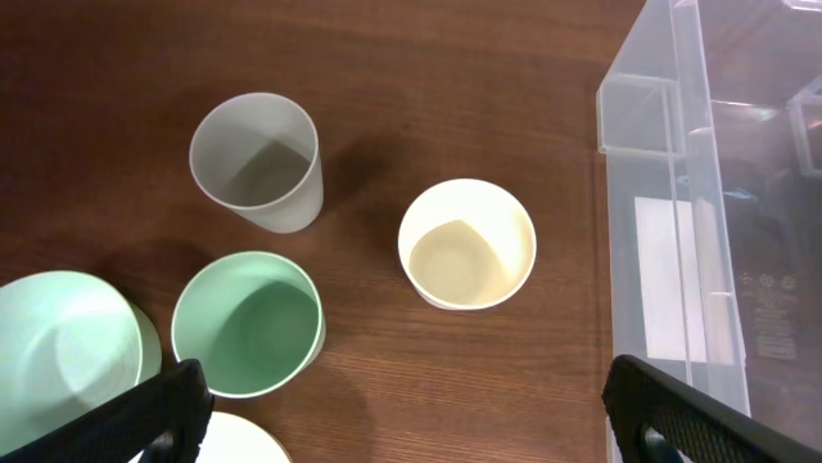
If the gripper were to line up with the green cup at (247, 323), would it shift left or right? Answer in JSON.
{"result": "left"}

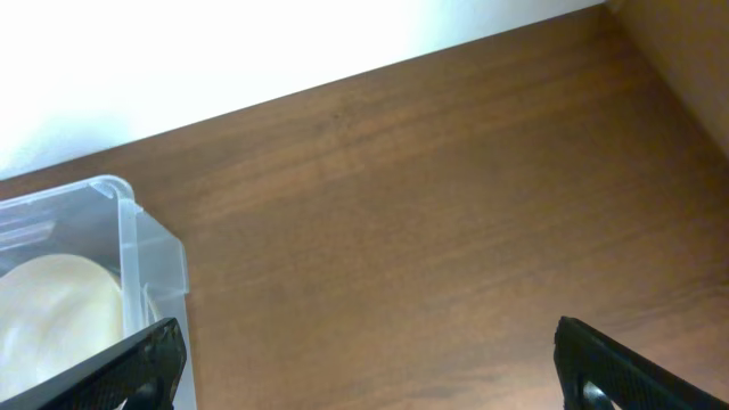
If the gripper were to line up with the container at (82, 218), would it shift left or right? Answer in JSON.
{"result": "left"}

